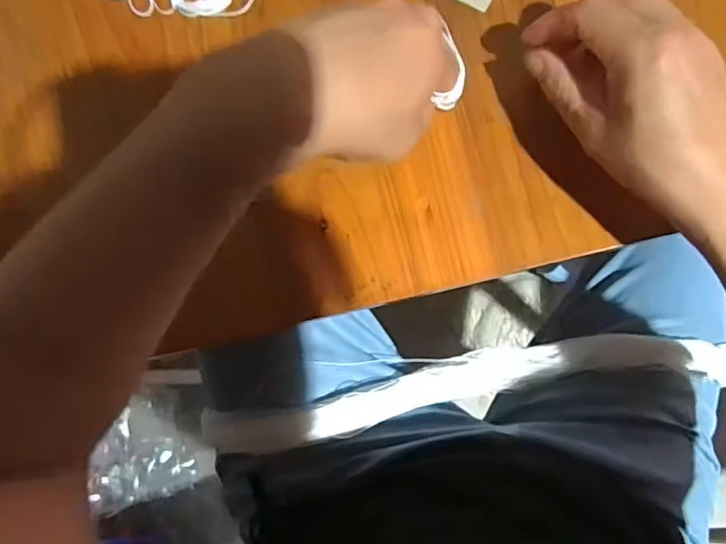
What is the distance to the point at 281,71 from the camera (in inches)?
8.62

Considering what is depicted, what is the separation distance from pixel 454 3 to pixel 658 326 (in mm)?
332

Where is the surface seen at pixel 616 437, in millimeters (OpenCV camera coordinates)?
(222, 145, 449)

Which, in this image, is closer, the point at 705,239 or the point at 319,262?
the point at 705,239

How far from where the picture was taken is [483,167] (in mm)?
340

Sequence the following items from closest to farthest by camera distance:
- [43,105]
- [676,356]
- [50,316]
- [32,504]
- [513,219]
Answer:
[50,316], [32,504], [513,219], [43,105], [676,356]

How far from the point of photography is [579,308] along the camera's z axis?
0.537m

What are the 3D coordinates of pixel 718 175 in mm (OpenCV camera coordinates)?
(168, -45, 247)

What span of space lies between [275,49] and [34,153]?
0.245m

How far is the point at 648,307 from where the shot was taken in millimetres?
488

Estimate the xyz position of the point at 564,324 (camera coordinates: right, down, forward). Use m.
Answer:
(0.209, 0.055, 0.544)

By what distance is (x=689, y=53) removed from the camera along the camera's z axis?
24.4 cm

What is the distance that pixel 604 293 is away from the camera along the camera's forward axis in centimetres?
52.2

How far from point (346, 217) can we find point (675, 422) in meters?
0.342

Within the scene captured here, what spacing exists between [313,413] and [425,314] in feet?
2.008

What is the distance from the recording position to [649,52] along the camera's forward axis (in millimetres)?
245

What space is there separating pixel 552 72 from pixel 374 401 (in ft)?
0.893

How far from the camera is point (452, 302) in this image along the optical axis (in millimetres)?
1021

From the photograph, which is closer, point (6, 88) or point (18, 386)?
point (18, 386)

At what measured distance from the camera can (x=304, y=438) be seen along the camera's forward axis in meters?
0.420

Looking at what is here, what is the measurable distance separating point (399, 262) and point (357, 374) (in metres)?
0.151

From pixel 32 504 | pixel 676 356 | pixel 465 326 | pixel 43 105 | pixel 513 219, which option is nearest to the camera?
pixel 32 504

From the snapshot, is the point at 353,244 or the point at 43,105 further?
the point at 43,105
